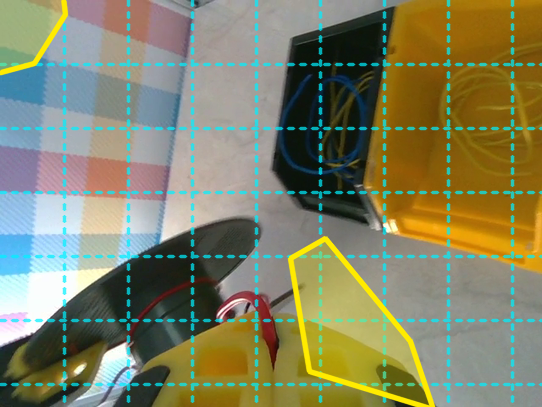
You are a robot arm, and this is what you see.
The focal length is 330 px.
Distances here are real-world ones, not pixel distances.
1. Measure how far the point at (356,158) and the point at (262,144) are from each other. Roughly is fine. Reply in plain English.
Roughly 20 cm.
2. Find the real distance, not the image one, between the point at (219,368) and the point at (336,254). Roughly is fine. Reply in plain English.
They're about 33 cm apart.
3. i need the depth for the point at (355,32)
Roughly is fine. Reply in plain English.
29 cm, roughly.
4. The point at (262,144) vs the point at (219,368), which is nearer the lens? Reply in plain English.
The point at (219,368) is in front.
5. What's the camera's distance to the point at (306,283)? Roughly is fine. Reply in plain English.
Roughly 42 cm from the viewpoint.
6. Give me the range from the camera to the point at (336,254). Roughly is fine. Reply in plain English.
About 39 cm from the camera.
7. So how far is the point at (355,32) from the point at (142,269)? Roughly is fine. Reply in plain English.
Roughly 26 cm in a straight line.
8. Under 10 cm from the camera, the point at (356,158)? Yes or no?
no
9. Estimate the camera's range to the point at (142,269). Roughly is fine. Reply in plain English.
Around 21 cm.
